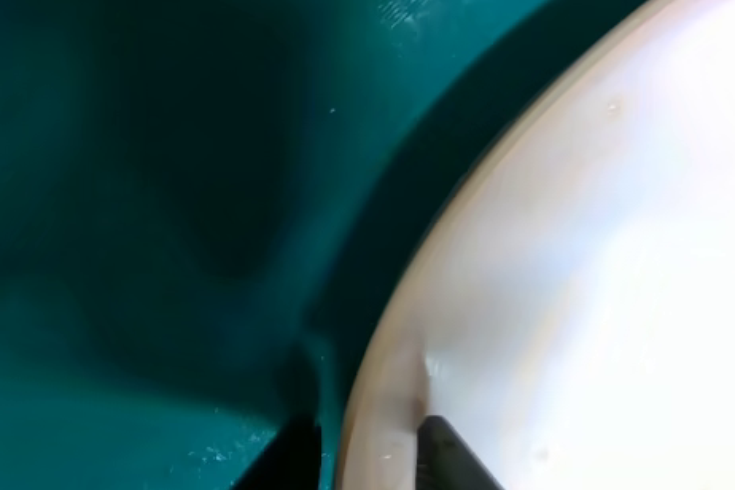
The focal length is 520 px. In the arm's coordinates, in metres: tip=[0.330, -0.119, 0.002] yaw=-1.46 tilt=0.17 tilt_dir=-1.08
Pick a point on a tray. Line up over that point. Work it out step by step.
Tray: at (541, 303)
Spot straight below the gripper: (360, 423)
Gap right in the picture ≈ 0.034 m
Gap up in the picture ≈ 0.023 m
Picture right, in the arm's axes = (cos(yaw), sin(yaw)) = (cos(-1.46), sin(-1.46)) = (0.111, -0.994)
Picture up, in the arm's axes = (-sin(yaw), cos(yaw)) = (0.994, 0.111)
Move = gap right * picture right + gap up * picture up = 0.034 * (0.111, -0.994) + 0.023 * (0.994, 0.111) = (0.027, -0.031) m
Goal = tip + move = (0.330, -0.119) + (0.027, -0.031) = (0.357, -0.150) m
Distance to move = sqrt(0.027^2 + (-0.031)^2) = 0.041 m
Lined up before moving (within 0.02 m)? 0.041 >= 0.02, so no
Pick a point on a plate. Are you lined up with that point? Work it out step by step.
Plate: at (653, 287)
Spot straight below the gripper: (360, 423)
Gap right in the picture ≈ 0.057 m
Gap up in the picture ≈ 0.025 m
Picture right, in the arm's axes = (cos(yaw), sin(yaw)) = (cos(-1.46), sin(-1.46)) = (0.111, -0.994)
Picture up, in the arm's axes = (-sin(yaw), cos(yaw)) = (0.994, 0.111)
Move = gap right * picture right + gap up * picture up = 0.057 * (0.111, -0.994) + 0.025 * (0.994, 0.111) = (0.031, -0.054) m
Goal = tip + move = (0.330, -0.119) + (0.031, -0.054) = (0.361, -0.173) m
Distance to move = sqrt(0.031^2 + (-0.054)^2) = 0.062 m
Lined up (within 0.02 m)? 0.062 >= 0.02, so no
